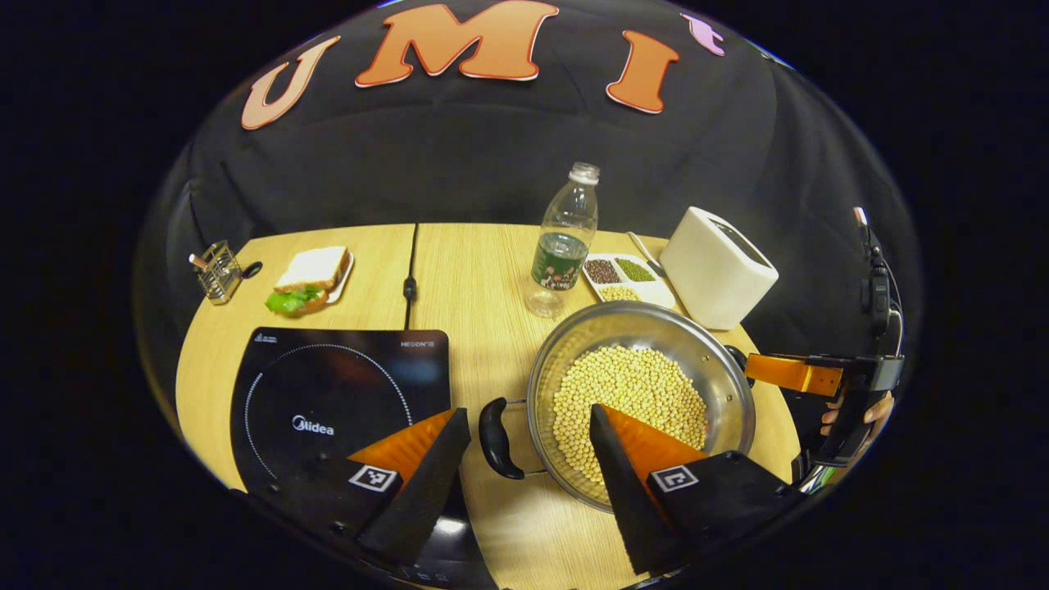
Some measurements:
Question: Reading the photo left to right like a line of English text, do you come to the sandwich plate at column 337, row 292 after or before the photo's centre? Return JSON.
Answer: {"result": "before"}

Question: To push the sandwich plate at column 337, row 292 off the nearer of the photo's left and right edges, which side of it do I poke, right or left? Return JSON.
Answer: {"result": "right"}

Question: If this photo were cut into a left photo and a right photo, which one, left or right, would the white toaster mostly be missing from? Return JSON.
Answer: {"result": "left"}

